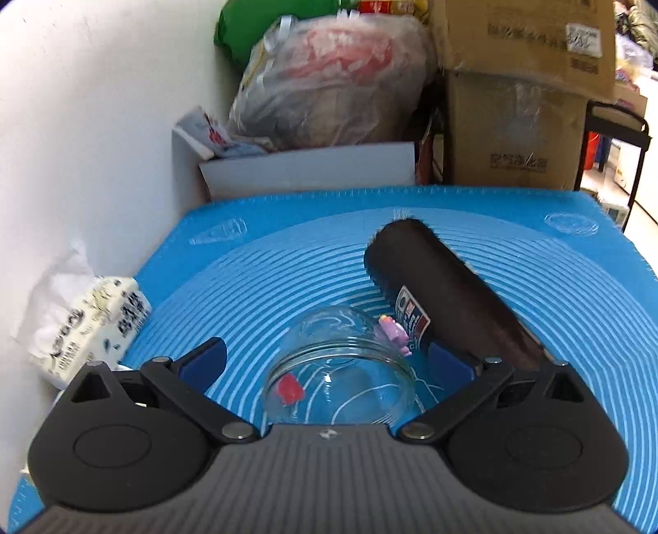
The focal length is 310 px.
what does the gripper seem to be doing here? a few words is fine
handling a clear jar
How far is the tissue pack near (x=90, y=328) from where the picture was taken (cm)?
Close to 20.4 cm.
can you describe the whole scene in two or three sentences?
a black gripper reaches over a blue mat with a clear jar, a dark cylindrical object and small pink and purple items on it. a pack of tissues sits at the left edge by a white wall. behind the mat are cardboard boxes and a stuffed plastic bag.
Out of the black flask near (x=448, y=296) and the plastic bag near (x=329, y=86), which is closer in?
It's the black flask.
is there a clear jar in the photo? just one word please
yes
